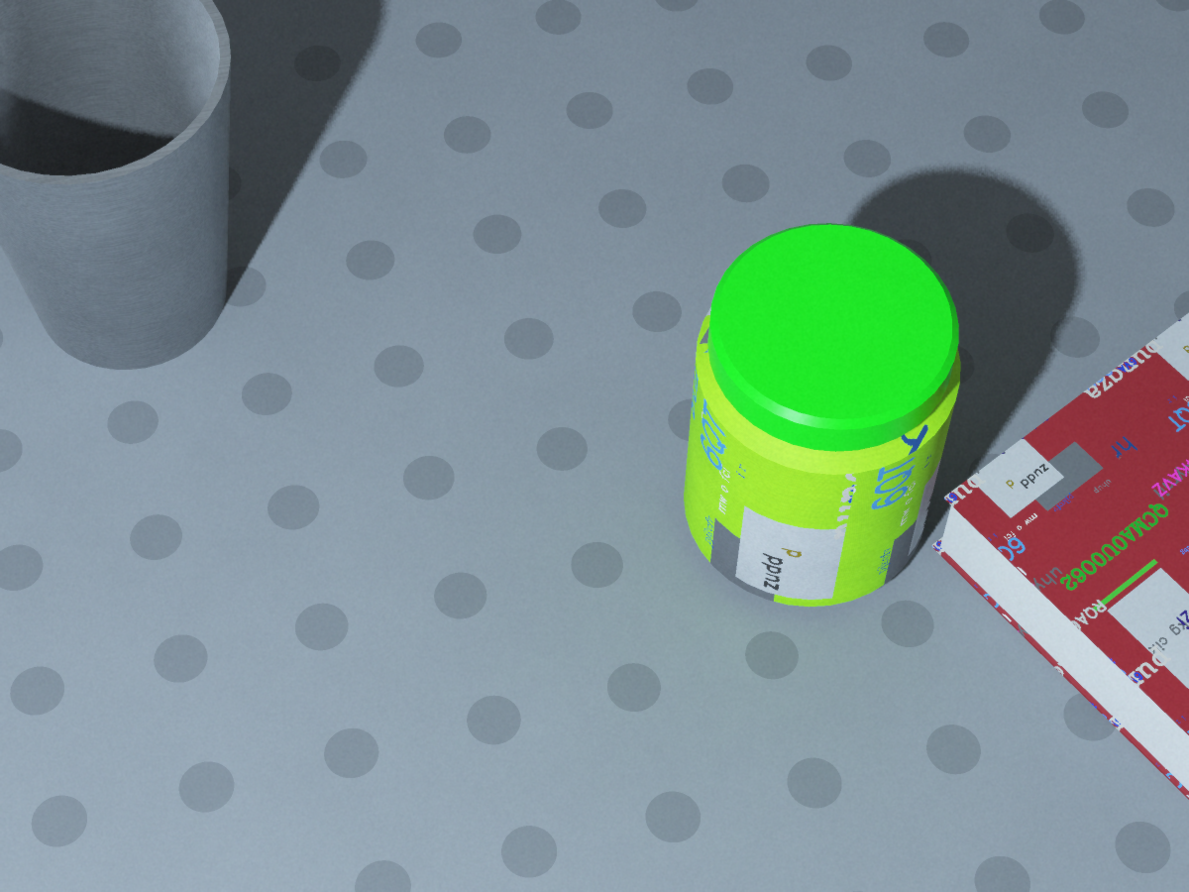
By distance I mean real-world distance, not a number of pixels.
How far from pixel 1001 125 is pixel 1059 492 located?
16.1 centimetres

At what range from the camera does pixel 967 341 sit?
2.661ft

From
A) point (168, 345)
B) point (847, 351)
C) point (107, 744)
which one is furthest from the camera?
point (168, 345)

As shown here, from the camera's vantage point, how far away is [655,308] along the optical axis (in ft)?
2.677

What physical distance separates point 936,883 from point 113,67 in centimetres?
34.0

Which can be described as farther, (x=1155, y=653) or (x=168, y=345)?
(x=168, y=345)

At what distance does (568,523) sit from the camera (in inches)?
30.50

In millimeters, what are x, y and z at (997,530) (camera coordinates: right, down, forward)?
(115, 24, 742)

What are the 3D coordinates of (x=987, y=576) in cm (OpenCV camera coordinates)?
(11.5, 3.8, 75.7)

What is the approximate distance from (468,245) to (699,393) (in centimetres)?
14.6

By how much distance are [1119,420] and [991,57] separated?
166 mm

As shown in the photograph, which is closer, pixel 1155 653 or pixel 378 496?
pixel 1155 653

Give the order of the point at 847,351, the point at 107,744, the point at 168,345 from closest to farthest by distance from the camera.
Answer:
the point at 847,351, the point at 107,744, the point at 168,345

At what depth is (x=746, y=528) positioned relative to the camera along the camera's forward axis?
2.390ft

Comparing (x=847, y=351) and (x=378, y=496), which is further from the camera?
(x=378, y=496)

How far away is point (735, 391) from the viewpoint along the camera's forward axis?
2.251 ft

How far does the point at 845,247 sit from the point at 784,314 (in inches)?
1.12

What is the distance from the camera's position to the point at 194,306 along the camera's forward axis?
2.579ft

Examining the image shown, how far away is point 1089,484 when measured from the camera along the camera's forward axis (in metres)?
0.750

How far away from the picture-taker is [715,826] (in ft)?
2.377

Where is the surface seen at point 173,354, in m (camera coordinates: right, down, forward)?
(-0.130, -0.028, 0.801)

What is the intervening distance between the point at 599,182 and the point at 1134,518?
211 millimetres

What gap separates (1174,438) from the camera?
0.759 m
